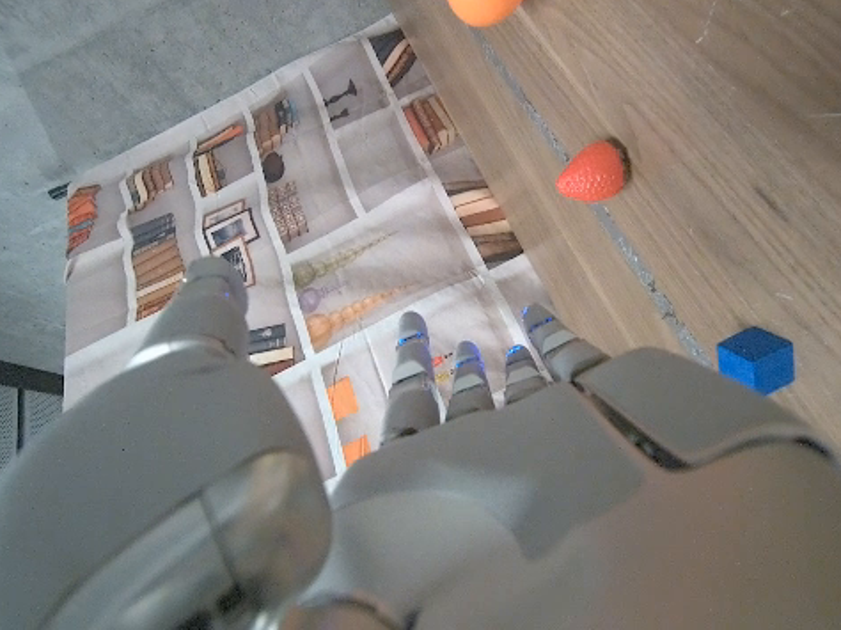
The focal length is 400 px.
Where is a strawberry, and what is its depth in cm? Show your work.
Pixel: (591, 180)
Edges: (577, 155), (614, 193)
Apparent size = sqrt((614 - 577)**2 + (193 - 155)**2) = 53 px
Actual size ~ 3.7 cm
Distance from the camera = focal length * actual size / apparent size = 400 * 3.7 / 53 = 27.9 cm
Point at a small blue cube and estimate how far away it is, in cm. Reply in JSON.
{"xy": [753, 354], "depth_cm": 22.1}
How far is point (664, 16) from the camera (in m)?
0.212
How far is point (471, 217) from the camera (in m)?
0.692
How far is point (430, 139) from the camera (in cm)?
76.1
